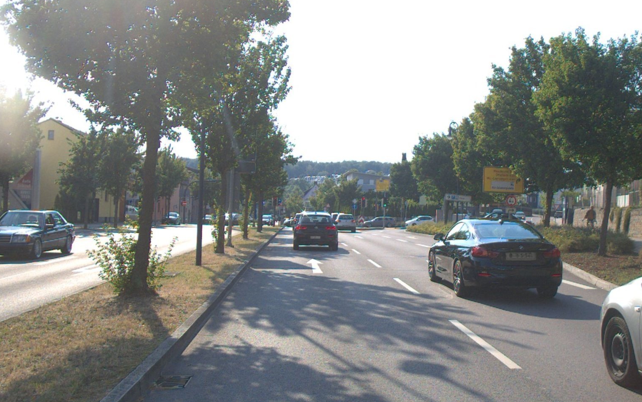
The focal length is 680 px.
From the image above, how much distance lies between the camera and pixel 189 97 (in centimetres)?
1021

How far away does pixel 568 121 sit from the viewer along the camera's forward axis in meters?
20.0

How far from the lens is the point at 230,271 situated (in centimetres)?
1567

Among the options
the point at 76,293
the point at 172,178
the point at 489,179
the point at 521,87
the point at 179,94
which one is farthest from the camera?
the point at 172,178

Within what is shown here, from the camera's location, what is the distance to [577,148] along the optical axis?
20.2 m

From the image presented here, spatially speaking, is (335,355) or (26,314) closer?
(335,355)

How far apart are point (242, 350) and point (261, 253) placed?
16776 mm

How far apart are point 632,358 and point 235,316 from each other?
18.3 feet

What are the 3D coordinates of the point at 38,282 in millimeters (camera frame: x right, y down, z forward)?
(-5778, 1580, 14103)

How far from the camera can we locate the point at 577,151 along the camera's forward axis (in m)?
20.7

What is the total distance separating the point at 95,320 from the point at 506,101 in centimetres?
2522

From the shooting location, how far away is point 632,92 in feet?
64.0

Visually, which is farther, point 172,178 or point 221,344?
point 172,178

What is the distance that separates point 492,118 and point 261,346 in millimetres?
25479

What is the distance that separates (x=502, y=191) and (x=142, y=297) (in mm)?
30688

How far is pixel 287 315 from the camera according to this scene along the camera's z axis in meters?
10.0

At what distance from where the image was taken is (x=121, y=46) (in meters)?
8.58

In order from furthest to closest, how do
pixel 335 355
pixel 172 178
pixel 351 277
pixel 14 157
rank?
1. pixel 172 178
2. pixel 14 157
3. pixel 351 277
4. pixel 335 355

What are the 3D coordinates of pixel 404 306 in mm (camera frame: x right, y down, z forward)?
(1343, 1629, 10890)

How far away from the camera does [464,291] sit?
1189 centimetres

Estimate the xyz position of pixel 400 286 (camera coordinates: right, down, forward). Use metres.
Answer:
(1.64, 1.69, 14.04)

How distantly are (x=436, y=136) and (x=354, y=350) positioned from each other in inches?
1814

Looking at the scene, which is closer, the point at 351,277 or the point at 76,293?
the point at 76,293
